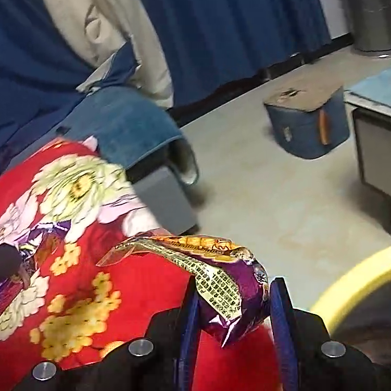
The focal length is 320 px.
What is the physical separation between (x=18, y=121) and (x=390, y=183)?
166.7 centimetres

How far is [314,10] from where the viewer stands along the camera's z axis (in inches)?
69.04

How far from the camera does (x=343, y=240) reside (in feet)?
2.866

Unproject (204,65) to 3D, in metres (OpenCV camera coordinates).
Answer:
(0.037, -0.776, 1.799)

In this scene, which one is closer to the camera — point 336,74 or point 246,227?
point 246,227

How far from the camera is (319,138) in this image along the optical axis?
1149 mm

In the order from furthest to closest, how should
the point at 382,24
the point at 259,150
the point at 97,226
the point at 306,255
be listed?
the point at 382,24 → the point at 259,150 → the point at 306,255 → the point at 97,226

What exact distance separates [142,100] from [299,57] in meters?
1.374

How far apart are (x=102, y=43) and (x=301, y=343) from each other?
1.636m

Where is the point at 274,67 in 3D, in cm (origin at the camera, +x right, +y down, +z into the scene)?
(50.3, -86.4, 196.6)

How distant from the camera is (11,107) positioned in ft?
4.828

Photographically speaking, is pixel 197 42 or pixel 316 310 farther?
pixel 197 42

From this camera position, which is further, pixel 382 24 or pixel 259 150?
pixel 382 24

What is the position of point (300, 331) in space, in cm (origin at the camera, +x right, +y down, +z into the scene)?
(2.9, 3.9, 8.2)

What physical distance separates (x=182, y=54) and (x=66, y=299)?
5.583ft

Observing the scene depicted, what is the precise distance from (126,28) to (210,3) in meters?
0.527

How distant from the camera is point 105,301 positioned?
0.779 ft

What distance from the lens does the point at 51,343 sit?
222 millimetres

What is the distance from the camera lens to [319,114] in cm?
107.9

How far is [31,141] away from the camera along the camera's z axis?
1.403 meters

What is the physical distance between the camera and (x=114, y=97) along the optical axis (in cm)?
122.6

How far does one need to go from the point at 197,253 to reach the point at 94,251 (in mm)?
193

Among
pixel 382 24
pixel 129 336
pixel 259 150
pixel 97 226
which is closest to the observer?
pixel 129 336
